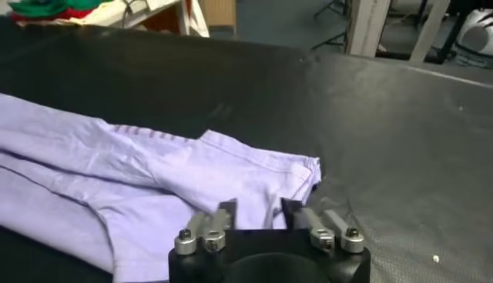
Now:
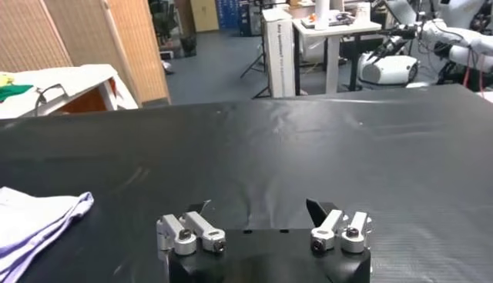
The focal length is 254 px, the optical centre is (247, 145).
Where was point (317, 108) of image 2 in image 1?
[411, 79]
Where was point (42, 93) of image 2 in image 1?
[129, 4]
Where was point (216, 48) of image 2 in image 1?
out of view
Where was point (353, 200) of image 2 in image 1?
[431, 189]
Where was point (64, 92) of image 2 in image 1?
[147, 6]
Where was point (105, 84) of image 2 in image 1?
[182, 3]
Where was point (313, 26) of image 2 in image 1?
out of view
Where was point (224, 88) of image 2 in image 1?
[294, 25]
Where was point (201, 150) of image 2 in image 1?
[280, 98]
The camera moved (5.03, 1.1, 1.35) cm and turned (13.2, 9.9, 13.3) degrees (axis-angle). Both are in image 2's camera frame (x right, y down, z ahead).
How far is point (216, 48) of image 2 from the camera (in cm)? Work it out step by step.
Same point in image 1: out of view, so can't triangulate
Depth ≈ 503.6 cm
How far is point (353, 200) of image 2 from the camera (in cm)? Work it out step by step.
Same point in image 1: (431, 189)
Lens distortion: small
Without the rotation = (431, 189) rotated by (-13.2, -9.9, -13.3) degrees = (389, 207)
Disparity in x = 389 − 353 = 36 px
Pixels from centre = 389 − 247 = 142 px
Depth = (focal length × move right − pixels from centre × move ahead) ÷ disparity = (254 × 5.03 − 142 × 1.35) ÷ 36 = (1277.62 − 191.7) ÷ 36 = 1085.92 ÷ 36 = 30.2 cm
